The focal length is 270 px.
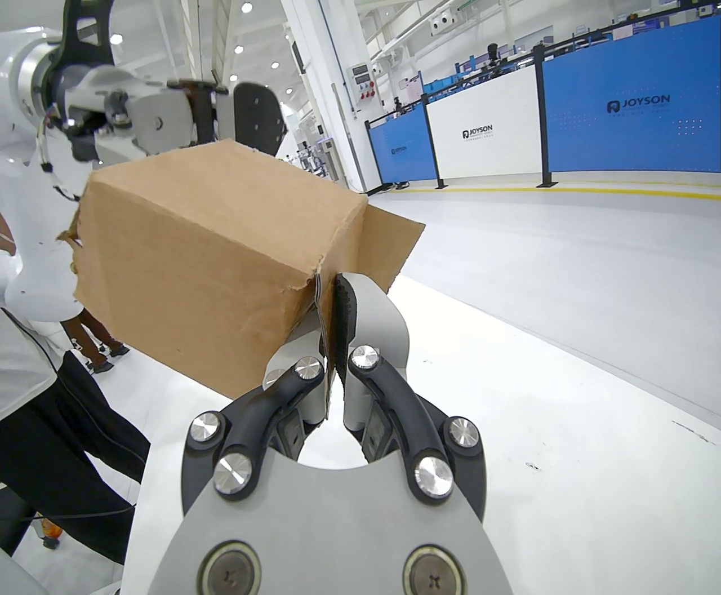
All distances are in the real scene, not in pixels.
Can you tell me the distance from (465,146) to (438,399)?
358.0 cm

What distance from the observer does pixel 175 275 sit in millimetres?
92

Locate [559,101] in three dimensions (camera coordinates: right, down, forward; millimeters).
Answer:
(1945, -1691, 2140)

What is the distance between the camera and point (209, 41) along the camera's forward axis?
177.41 inches

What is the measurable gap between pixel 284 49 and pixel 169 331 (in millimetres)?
6373

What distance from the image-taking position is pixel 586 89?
6.373 feet

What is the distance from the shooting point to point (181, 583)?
0.145ft

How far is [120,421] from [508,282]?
1.938 metres

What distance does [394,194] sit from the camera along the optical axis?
4352mm

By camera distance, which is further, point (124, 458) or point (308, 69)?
point (308, 69)

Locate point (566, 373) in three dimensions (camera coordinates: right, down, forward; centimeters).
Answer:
(27.1, 9.4, 30.3)

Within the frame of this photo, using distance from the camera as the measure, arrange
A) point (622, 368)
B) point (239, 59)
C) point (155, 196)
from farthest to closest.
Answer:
point (239, 59), point (622, 368), point (155, 196)

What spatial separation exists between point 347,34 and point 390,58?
5.450ft

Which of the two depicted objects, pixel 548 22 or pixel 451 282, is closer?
pixel 451 282

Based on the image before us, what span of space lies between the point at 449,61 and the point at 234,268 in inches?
229.33

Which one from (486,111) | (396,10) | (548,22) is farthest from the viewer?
(396,10)

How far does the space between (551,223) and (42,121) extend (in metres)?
2.645

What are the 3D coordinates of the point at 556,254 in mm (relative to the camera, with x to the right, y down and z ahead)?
(1420, -259, 1670)

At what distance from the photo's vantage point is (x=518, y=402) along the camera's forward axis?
0.300 metres

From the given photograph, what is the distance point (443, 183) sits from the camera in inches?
140.48

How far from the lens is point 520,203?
2.504 m

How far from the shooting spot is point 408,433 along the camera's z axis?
0.065m

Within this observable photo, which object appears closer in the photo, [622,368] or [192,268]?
[192,268]
